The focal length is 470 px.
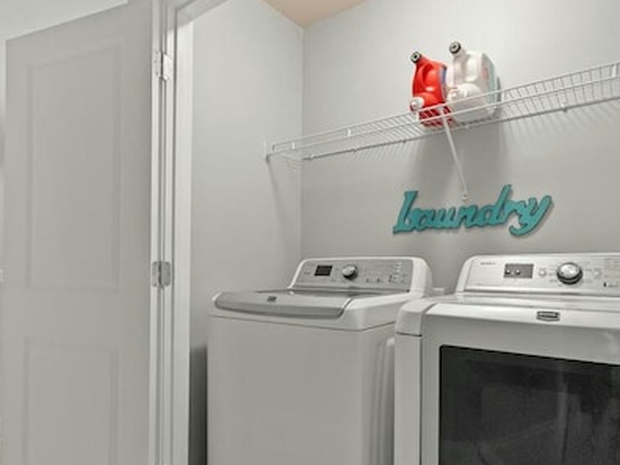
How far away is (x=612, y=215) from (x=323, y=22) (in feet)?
5.36

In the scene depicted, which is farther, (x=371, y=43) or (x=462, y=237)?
(x=371, y=43)

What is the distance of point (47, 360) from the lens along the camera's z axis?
63.9 inches

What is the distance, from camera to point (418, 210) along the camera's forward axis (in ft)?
6.79

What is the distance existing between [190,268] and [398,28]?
56.8 inches

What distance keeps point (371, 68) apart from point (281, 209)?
79cm

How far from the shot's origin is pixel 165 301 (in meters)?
1.53

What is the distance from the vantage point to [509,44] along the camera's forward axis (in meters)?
1.93

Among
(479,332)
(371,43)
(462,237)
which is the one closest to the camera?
(479,332)

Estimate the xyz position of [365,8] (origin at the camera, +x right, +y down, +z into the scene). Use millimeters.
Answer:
(258, -1063, 2345)

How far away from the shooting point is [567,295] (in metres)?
1.40

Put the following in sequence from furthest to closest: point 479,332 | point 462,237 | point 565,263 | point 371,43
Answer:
point 371,43, point 462,237, point 565,263, point 479,332

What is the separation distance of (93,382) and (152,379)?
25cm

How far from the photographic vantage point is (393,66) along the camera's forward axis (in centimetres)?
222

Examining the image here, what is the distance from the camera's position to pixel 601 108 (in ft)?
5.60

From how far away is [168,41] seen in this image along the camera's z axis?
1609 mm

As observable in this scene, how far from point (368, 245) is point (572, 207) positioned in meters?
0.83

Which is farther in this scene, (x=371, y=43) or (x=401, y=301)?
(x=371, y=43)

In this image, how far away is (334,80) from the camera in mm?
2419

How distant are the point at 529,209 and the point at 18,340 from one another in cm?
200

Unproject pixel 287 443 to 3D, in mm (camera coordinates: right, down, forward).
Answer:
(-74, 670, 1423)

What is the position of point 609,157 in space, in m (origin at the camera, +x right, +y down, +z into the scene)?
(1.01, -0.25, 1.68)
